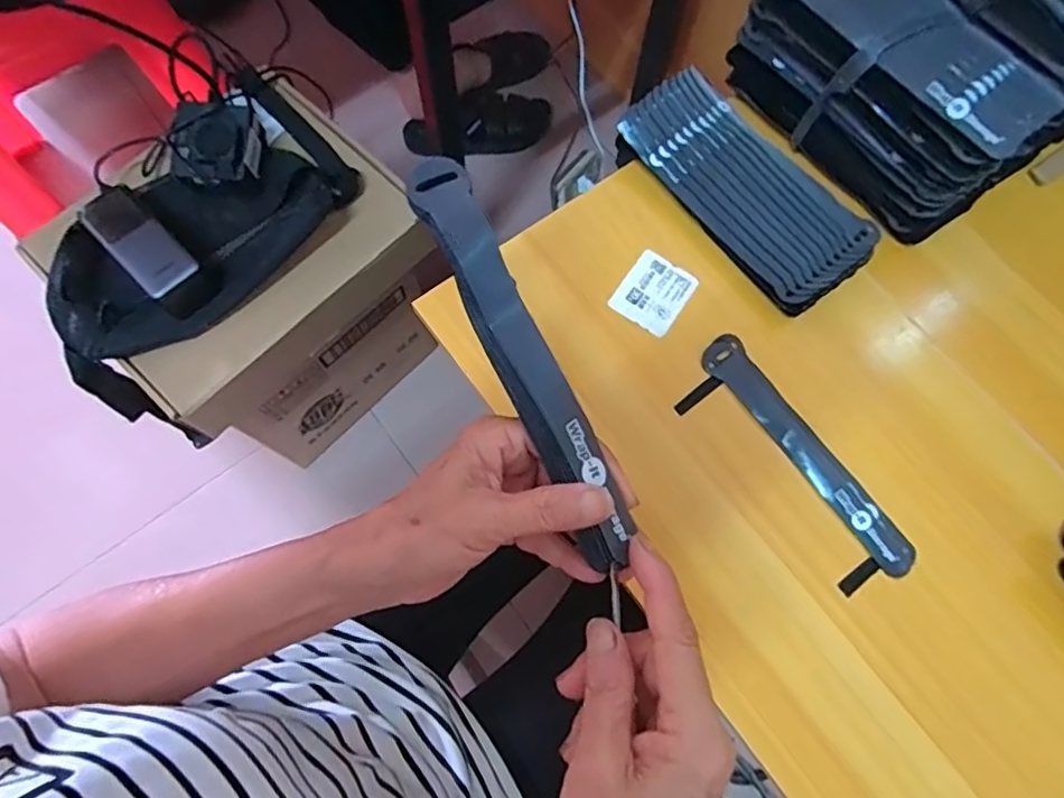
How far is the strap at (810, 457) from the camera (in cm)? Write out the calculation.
Endpoints: (712, 342), (906, 574)
Physical span: about 21.4 cm
Span in pixels = sqrt((906 - 712)^2 + (574 - 342)^2) = 302 px
Focal length: about 630 px
Distance from the camera = focal length * physical span / span in pixels = 630 * 21.4 / 302 = 44.6 cm
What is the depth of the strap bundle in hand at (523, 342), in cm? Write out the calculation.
Endpoints: (424, 160), (622, 566)
Physical span: about 19.3 cm
Span in pixels = sqrt((622 - 424)^2 + (566 - 160)^2) = 452 px
Distance from the camera = focal length * physical span / span in pixels = 630 * 19.3 / 452 = 26.9 cm
